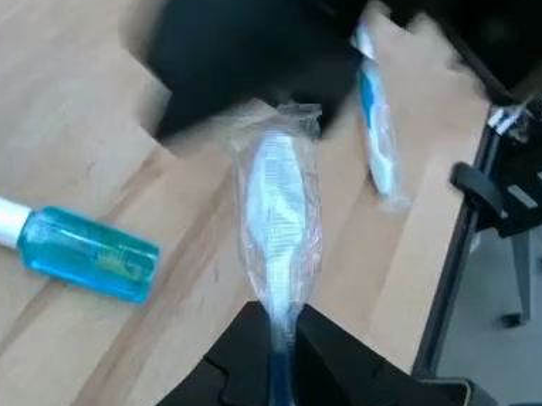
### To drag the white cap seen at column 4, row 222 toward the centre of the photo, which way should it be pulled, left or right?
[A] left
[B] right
B

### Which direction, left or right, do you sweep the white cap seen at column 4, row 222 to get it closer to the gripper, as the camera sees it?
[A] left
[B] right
B

